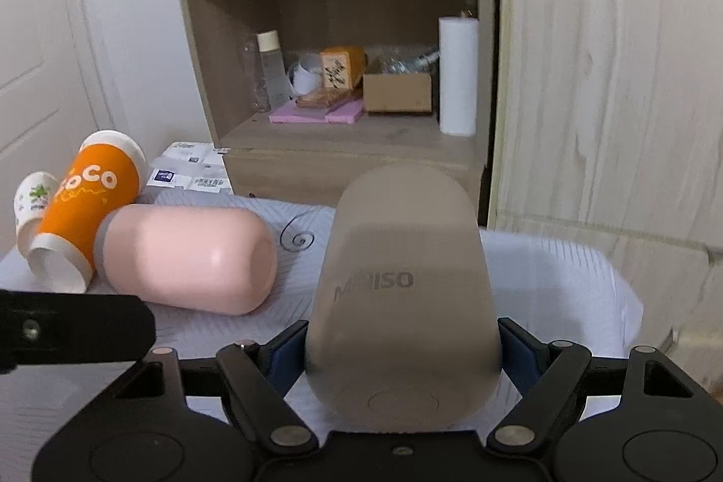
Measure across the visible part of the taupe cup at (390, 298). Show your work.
Physical size ≈ 5.9 cm
Edge pixels: (314, 298), (493, 298)
Apparent size = 493 − 314 = 179 px
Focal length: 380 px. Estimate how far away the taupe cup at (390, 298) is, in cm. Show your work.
Depth = focal length × physical size / apparent size = 380 × 5.9 / 179 = 12.5 cm
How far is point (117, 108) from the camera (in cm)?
107.6
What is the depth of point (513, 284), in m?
0.218
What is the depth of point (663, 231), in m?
0.420
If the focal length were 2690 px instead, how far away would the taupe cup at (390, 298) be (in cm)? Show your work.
Depth = focal length × physical size / apparent size = 2690 × 5.9 / 179 = 88.7 cm
